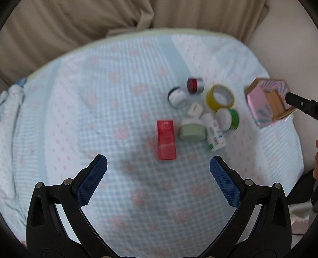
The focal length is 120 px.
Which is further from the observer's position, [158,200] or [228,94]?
[228,94]

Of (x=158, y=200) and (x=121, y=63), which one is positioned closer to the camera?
(x=158, y=200)

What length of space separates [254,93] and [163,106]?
343 millimetres

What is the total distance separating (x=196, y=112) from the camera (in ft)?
1.139

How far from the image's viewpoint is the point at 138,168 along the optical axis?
0.289 metres

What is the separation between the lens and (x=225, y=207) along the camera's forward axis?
250 mm

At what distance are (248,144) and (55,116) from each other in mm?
679

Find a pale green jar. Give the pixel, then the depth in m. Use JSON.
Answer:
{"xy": [192, 132], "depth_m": 0.287}

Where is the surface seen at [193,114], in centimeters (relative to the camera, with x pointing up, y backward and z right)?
(2.2, -34.1, 9.9)

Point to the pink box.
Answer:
[266,101]

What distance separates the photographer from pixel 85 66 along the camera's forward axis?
1.300 ft

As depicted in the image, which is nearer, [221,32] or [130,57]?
[130,57]

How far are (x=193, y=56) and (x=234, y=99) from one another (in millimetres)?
247

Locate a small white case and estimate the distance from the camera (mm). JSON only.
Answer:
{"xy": [195, 110], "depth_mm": 350}

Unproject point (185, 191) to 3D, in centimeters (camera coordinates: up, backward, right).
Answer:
(-17.8, -27.2, 6.7)

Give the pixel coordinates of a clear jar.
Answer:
[177, 97]

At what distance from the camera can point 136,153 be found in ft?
0.993

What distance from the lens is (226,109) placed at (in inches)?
12.47

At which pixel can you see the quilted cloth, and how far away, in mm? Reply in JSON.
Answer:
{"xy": [99, 110], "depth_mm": 337}

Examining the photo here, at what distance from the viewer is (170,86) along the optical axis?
0.384m

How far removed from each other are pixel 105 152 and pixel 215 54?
0.608m

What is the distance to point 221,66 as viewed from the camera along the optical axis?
448 millimetres

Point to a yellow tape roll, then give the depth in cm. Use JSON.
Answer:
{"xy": [220, 97], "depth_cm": 39.0}
